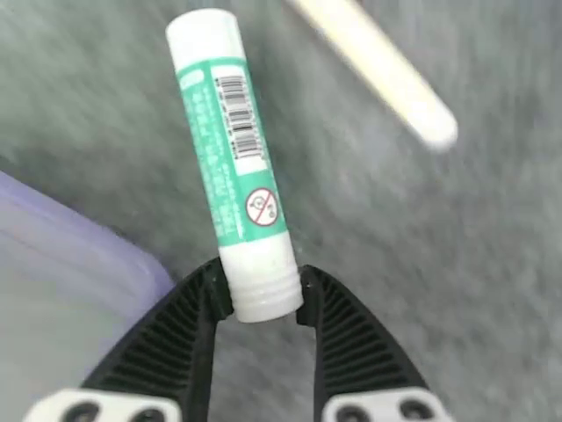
[request] camera distance: the surface at (111, 384) less than the glue stick at (230, 149)?
[reply] Yes.
[request] Report the depth value at the surface at (257, 143). Answer in inches.
[reply] 4.4
[request] Can you tell how far the pen at (378, 73) is from the camera, in inches?
[reply] 4.8
[request] The surface at (292, 297) — depth, in inches?
[reply] 4.5
[request] Distance of the surface at (19, 360) from the lens, in inches?
[reply] 5.4
[request] dist the pen at (378, 73) to the glue stick at (230, 149), in inches?
[reply] 2.1
[request] Now find how far the surface at (452, 225) is from the surface at (19, 360). Answer in inches.
[reply] 6.1
